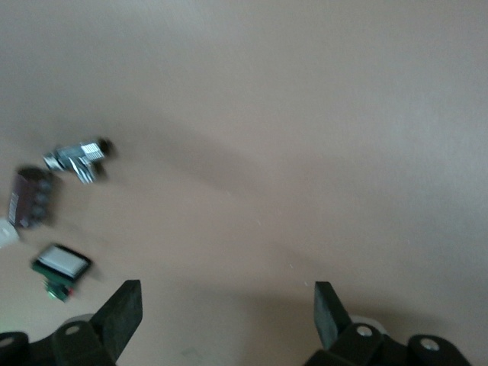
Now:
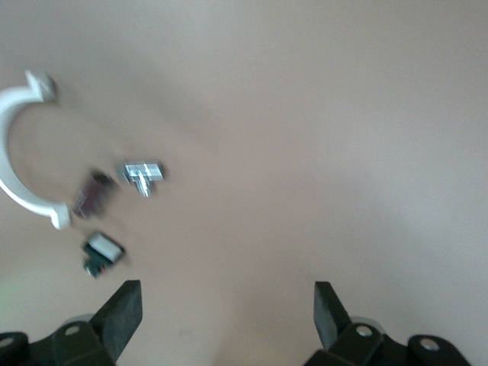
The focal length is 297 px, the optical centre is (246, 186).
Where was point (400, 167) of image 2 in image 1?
[440, 61]
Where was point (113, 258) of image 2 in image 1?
[73, 273]
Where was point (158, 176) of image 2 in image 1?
[99, 153]
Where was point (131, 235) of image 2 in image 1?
[93, 240]
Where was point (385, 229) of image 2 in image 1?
[434, 164]
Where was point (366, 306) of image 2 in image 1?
[426, 282]
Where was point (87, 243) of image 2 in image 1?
[36, 260]
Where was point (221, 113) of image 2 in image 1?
[160, 45]
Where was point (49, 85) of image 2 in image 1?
out of view
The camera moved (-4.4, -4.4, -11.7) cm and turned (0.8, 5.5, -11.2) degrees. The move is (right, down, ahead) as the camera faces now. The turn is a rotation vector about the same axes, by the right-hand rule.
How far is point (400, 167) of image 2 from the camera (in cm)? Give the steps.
Same point in image 1: (440, 61)
Lens distortion: small
With the camera's turn undone = (440, 61) rotated by (-0.8, -5.5, 11.2) degrees = (419, 108)
Shift in y = 108 - 167 = -59 px
Pixels from centre = 108 - 186 = -78 px
Depth = (focal length * move down - pixels from centre * move ahead) / shift = (297 * (-4.4) - (-78) * (-11.7)) / (-59) = (-1306.8 - 912.6) / (-59) = -2219.4 / (-59) = 37.6 cm
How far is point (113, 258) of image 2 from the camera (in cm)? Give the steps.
Same point in image 1: (73, 273)
Lens distortion: small
With the camera's turn undone = (73, 273) rotated by (-0.8, -5.5, 11.2) degrees = (16, 243)
Shift in x = 16 - 113 = -97 px
Pixels from centre = 16 - 246 = -230 px
Depth = (focal length * move right - pixels from centre * move ahead) / shift = (297 * (-4.4) - (-230) * (-11.7)) / (-97) = (-1306.8 - 2691) / (-97) = -3997.8 / (-97) = 41.2 cm
